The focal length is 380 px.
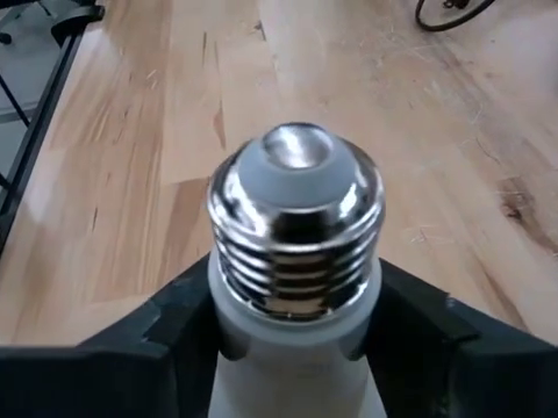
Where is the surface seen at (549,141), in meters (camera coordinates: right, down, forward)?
(0.146, -0.037, 0.214)

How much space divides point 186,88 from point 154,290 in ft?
0.584

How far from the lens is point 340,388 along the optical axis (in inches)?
3.42

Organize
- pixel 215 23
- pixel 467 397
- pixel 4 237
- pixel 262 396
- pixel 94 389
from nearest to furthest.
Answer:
pixel 94 389 < pixel 467 397 < pixel 262 396 < pixel 4 237 < pixel 215 23

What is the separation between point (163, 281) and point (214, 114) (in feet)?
0.442

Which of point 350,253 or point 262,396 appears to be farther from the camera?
point 262,396

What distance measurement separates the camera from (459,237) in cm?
18.4

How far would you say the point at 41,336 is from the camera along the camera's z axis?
177 mm

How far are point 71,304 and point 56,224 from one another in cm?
6.2

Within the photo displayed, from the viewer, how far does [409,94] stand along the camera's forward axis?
0.838ft

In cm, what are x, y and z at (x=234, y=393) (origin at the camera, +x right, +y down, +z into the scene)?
(-1.1, 4.5, 9.1)

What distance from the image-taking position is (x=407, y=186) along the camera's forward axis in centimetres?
20.8

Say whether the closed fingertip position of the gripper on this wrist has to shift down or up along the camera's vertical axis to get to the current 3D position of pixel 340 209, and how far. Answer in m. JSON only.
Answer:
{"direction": "up", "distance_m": 0.019}

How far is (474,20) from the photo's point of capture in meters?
0.300

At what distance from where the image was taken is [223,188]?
0.069m

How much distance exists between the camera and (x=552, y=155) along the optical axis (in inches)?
8.18

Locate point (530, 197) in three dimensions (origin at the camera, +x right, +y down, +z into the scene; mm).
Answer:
(123, -5, 193)

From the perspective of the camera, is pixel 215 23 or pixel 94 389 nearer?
pixel 94 389

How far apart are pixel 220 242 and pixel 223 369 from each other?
3.8cm

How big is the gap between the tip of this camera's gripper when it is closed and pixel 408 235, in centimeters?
9.8

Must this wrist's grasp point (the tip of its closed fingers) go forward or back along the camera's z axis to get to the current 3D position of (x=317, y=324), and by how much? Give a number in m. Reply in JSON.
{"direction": "back", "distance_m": 0.036}

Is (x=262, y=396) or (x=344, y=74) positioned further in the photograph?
(x=344, y=74)

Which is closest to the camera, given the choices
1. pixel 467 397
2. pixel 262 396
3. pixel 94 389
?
pixel 94 389

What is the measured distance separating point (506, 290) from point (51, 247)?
0.233 metres

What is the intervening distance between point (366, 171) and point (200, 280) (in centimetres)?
4.3

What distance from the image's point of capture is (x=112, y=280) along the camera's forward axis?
19.3 centimetres

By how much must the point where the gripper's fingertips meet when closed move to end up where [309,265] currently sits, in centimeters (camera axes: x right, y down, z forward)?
(0.2, -0.9, -4.5)
